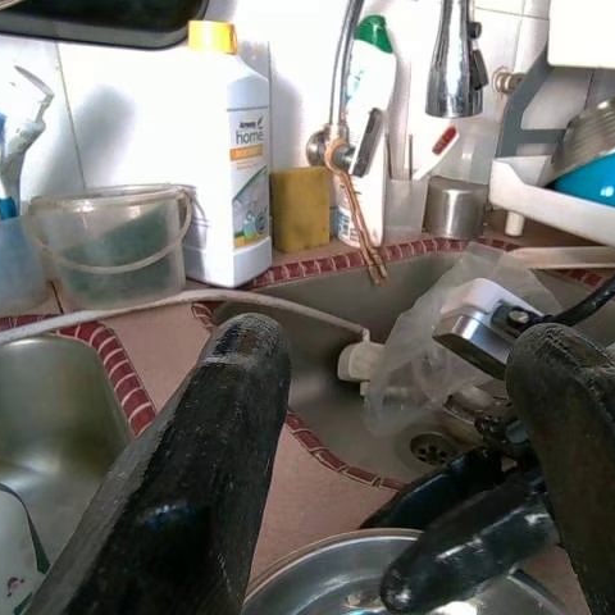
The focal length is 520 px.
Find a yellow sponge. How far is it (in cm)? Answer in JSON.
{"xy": [299, 188], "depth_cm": 57.5}
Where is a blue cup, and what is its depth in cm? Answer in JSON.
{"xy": [614, 180], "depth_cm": 64.1}
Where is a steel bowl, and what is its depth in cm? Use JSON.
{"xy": [332, 577], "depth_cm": 20.9}
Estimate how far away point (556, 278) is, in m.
0.612
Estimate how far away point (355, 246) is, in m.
0.622
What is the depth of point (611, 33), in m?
0.607
